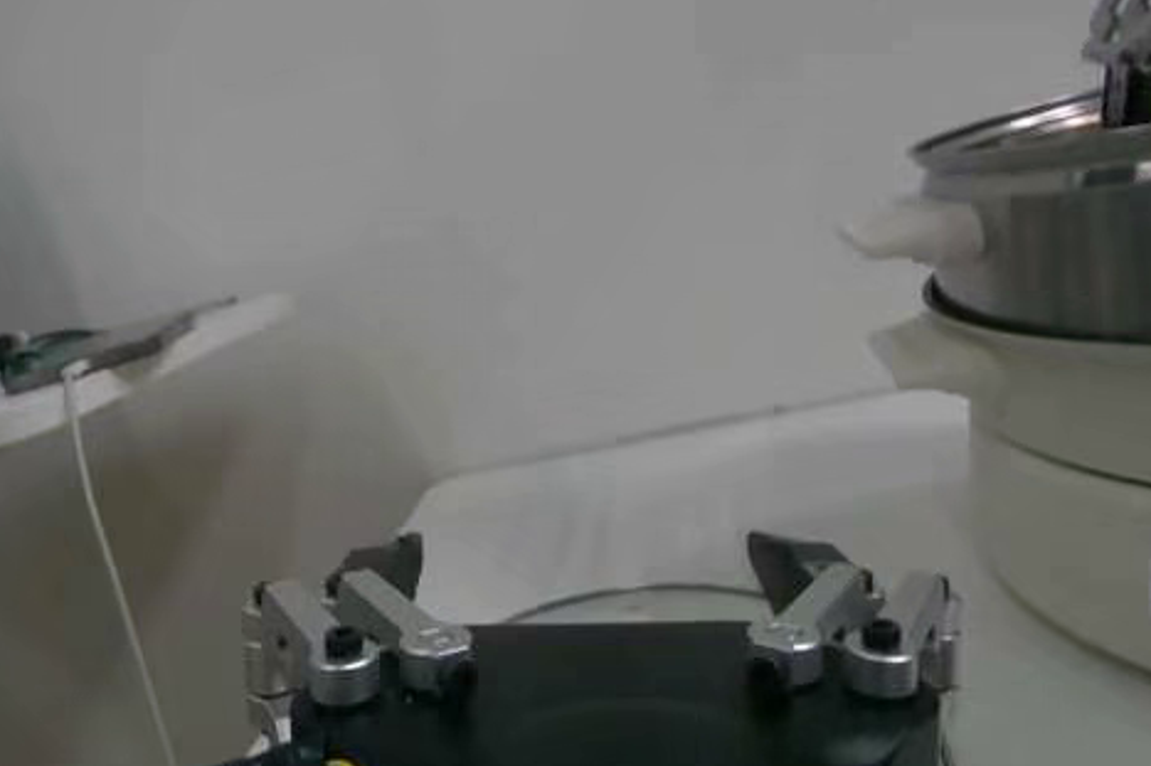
- Could you tell me how long the white handle located at (927, 232) is in the real world, in inches?
= 2.1
- Find the distance between the white handle located at (927, 232) and the camera. (Unit: inches)
= 13.2
